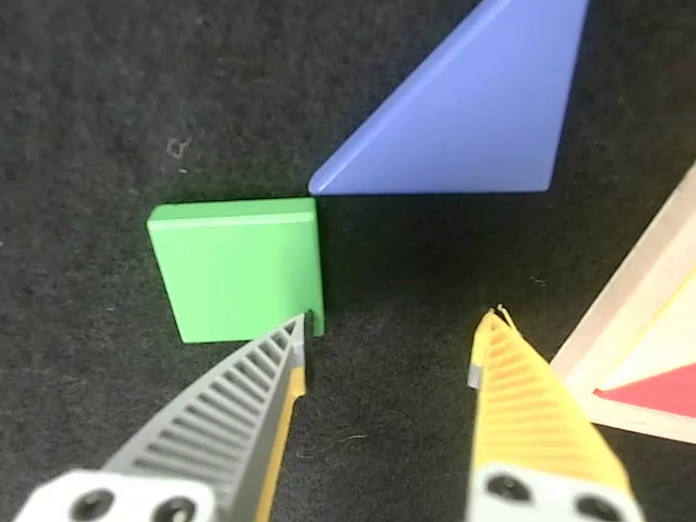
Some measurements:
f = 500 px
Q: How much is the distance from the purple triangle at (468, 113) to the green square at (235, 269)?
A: around 58 mm
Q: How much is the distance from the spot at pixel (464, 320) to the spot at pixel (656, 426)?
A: around 73 mm
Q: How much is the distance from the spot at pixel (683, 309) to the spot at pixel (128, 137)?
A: around 133 mm
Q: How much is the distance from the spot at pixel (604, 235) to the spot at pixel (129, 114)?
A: around 105 mm
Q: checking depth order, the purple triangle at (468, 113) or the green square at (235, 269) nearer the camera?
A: the purple triangle
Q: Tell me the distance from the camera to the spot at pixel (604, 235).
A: around 114 mm
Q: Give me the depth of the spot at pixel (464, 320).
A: around 129 mm
